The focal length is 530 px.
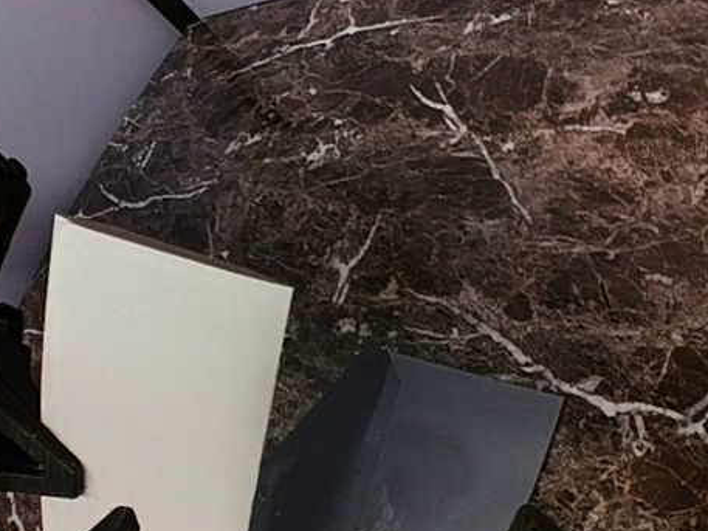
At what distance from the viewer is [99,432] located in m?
0.16

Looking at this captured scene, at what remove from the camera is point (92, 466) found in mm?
166

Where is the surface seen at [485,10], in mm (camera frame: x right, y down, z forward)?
(117, -222, 418)

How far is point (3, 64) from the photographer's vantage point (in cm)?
56.2

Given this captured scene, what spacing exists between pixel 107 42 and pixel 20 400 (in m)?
0.68

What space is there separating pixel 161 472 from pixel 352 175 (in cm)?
28.4

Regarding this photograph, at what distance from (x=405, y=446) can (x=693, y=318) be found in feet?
0.56

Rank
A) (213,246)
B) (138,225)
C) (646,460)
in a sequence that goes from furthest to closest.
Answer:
1. (138,225)
2. (213,246)
3. (646,460)

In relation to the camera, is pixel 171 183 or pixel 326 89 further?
pixel 171 183

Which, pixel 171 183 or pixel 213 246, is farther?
pixel 171 183

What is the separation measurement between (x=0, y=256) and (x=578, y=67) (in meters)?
0.37

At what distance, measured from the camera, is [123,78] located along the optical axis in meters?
0.71

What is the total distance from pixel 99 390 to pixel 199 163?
0.39 meters

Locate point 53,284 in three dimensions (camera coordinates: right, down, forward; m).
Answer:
(-0.099, 0.006, 0.156)

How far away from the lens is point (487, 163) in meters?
0.34

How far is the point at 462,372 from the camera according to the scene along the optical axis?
285 mm

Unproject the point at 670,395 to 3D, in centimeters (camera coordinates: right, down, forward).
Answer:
(15.6, 6.3, 22.5)

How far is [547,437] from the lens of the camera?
0.24 meters

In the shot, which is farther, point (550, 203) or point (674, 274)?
point (550, 203)

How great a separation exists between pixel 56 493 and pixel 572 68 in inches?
15.53

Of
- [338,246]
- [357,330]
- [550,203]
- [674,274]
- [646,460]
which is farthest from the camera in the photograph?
[338,246]

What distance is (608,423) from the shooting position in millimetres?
234

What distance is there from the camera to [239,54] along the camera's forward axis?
0.59 meters
